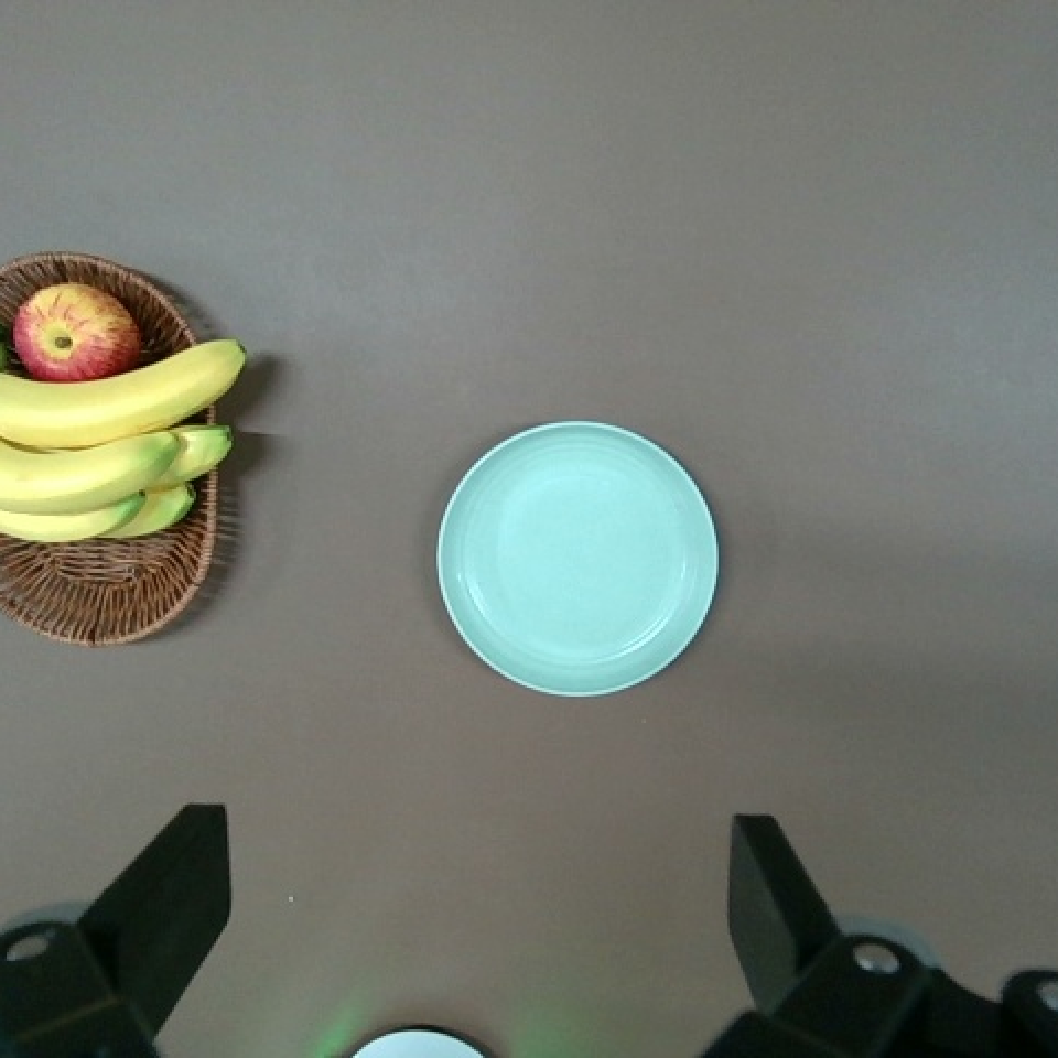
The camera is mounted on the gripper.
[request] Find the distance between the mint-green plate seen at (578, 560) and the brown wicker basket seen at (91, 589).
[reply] 37.1 centimetres
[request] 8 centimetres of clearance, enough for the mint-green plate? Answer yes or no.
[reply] no
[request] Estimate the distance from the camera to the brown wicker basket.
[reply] 64.7 centimetres
